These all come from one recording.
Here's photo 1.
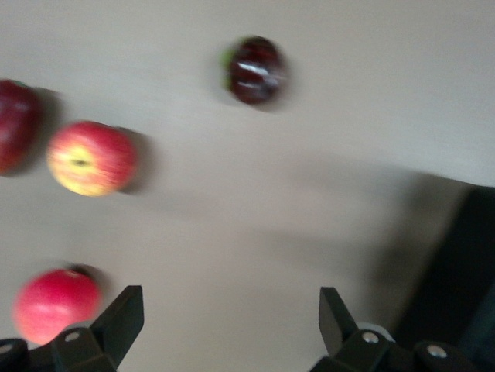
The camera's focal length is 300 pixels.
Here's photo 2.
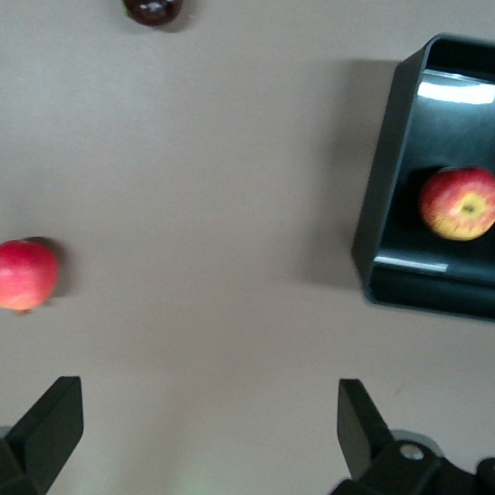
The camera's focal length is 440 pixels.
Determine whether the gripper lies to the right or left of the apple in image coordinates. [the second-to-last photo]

right

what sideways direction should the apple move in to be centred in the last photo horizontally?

left

